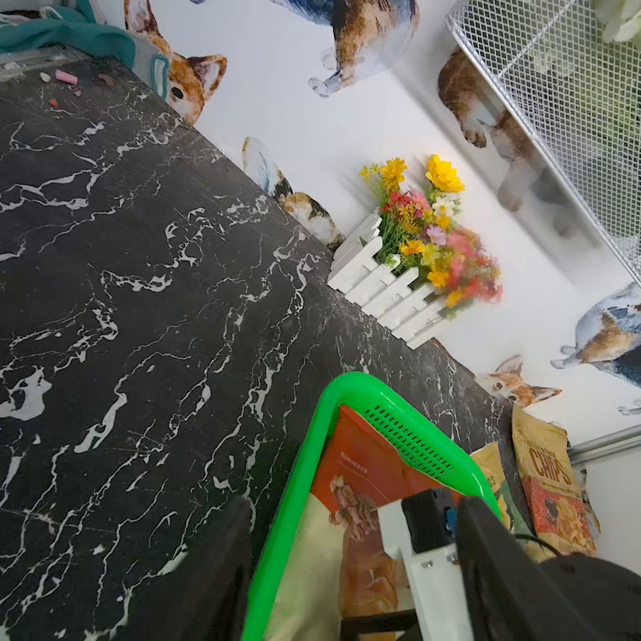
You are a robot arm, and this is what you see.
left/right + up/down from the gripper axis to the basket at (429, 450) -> right: 8.1 centimeters, then down: 23.0 centimeters
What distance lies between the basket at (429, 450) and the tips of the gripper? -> ~34.2 centimeters
